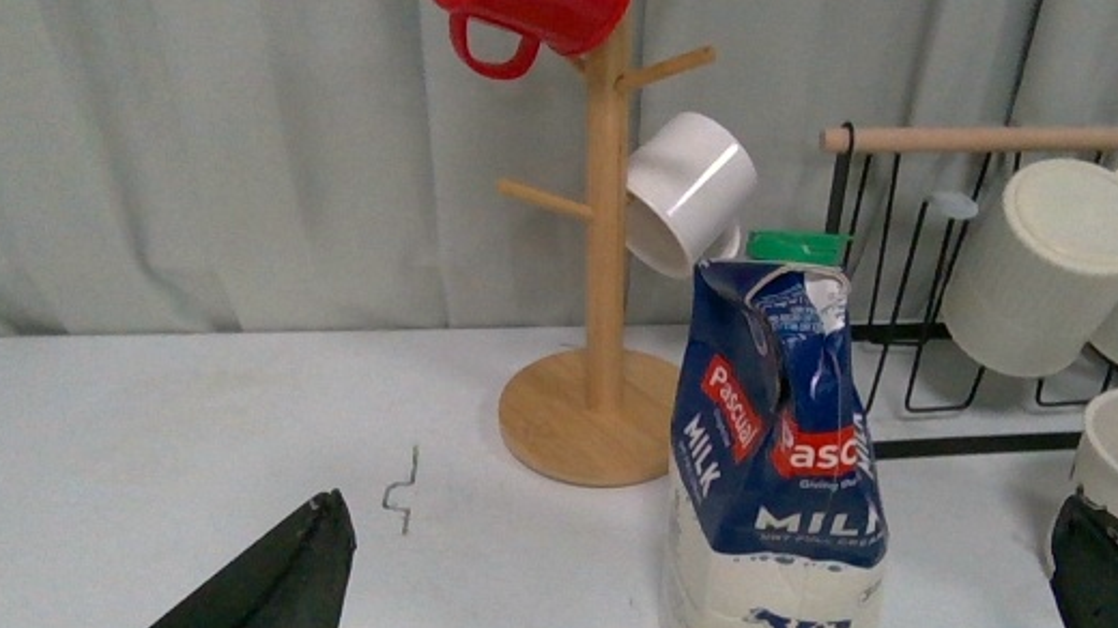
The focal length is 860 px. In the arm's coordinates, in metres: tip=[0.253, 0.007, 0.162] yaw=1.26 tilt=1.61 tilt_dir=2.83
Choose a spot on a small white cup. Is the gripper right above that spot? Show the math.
Small white cup: pixel (1065, 241)
Where the gripper would land: below the picture
Gap right in the picture ≈ 0.214 m
Gap up in the picture ≈ 0.299 m
Picture right, in the arm's axes = (cos(yaw), sin(yaw)) = (cos(1.26), sin(1.26)) = (0.306, 0.952)
Picture up, in the arm's axes = (-sin(yaw), cos(yaw)) = (-0.952, 0.306)
Move = gap right × picture right + gap up × picture up = 0.214 × (0.306, 0.952) + 0.299 × (-0.952, 0.306) = (-0.219, 0.295) m
Target = tip + move = (0.253, 0.007) + (-0.219, 0.295) = (0.034, 0.302) m
Length of the move = √((-0.219)² + 0.295²) = 0.367 m
Lined up (within 0.02 m)? 0.367 ≥ 0.02, so no
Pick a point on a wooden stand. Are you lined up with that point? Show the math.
Wooden stand: pixel (581, 414)
Where the gripper would land: below the picture
Gap right in the picture ≈ -0.016 m
Gap up in the picture ≈ 0.346 m
Picture right, in the arm's axes = (cos(yaw), sin(yaw)) = (cos(1.26), sin(1.26)) = (0.306, 0.952)
Picture up, in the arm's axes = (-sin(yaw), cos(yaw)) = (-0.952, 0.306)
Move = gap right × picture right + gap up × picture up = -0.016 × (0.306, 0.952) + 0.346 × (-0.952, 0.306) = (-0.334, 0.091) m
Target = tip + move = (0.253, 0.007) + (-0.334, 0.091) = (-0.081, 0.098) m
Length of the move = √((-0.334)² + 0.091²) = 0.346 m
Lined up (within 0.02 m)? 0.346 ≥ 0.02, so no
